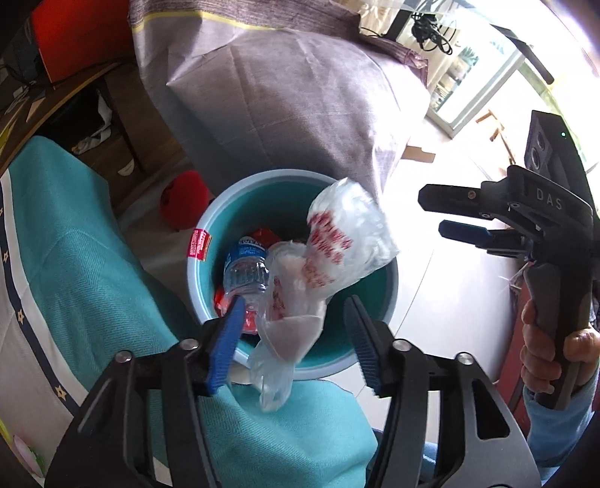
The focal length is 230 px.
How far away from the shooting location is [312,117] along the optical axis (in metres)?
0.26

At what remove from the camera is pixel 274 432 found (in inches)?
5.70

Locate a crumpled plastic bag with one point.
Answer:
[323,263]

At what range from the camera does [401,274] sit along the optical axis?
74.6 cm

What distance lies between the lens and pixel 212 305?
23.4 cm

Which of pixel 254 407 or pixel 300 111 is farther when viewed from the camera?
pixel 300 111

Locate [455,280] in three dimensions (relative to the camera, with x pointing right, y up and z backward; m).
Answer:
(0.689, -0.156, -0.791)

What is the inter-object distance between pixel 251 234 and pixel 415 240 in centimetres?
71.3

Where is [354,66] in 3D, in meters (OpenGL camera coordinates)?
(0.101, 0.290, -0.284)

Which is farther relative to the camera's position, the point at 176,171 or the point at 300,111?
the point at 176,171

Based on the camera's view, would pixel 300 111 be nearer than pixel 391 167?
Yes

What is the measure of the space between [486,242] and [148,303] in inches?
12.89

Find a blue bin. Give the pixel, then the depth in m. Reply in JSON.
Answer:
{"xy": [204, 240], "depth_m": 0.228}

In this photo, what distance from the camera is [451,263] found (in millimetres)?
816

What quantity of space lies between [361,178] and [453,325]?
827mm

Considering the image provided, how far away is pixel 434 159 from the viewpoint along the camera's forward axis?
51.2cm

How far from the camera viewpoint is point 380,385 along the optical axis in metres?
0.06

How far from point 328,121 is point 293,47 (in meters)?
0.17

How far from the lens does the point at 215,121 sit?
27.7cm
